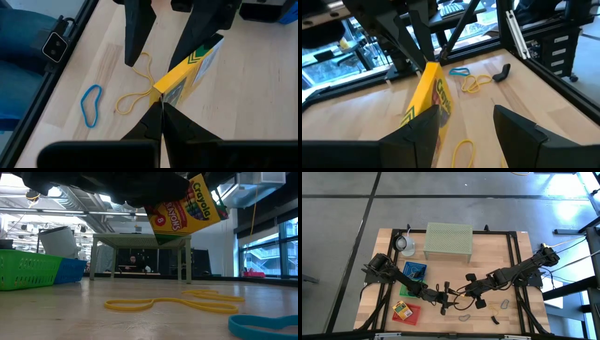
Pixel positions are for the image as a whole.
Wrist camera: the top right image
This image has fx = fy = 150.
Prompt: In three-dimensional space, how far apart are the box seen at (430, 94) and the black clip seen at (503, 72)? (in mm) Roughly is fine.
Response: approximately 298 mm

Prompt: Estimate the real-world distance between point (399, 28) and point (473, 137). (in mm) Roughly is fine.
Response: approximately 204 mm

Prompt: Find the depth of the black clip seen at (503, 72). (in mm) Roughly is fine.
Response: approximately 365 mm

